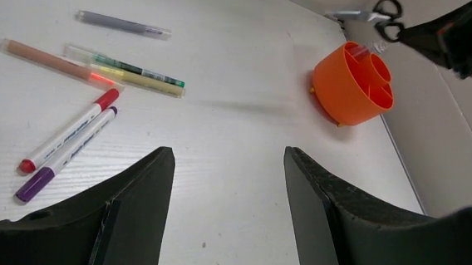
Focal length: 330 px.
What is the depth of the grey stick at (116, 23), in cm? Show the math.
Actual size ≈ 12.2 cm
Edges: (75, 14), (169, 36)
Size in the image = √((169 − 75)² + (36 − 14)²) = 97 px
Distance = focal length × actual size ÷ size in the image = 330 × 12.2 ÷ 97 = 41.5 cm
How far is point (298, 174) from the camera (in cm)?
11.4
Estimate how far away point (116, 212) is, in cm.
8.2
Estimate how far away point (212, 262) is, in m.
0.34
